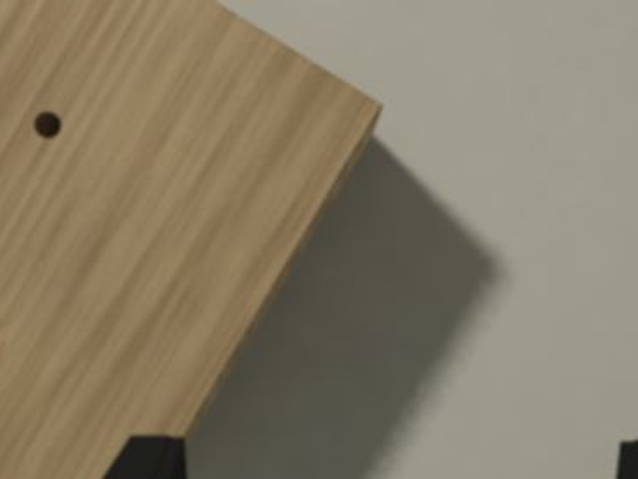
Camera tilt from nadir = 1 deg
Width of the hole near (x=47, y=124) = 5 millimetres
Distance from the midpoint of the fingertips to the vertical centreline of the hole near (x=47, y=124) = 80 millimetres
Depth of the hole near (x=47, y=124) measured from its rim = 9 millimetres
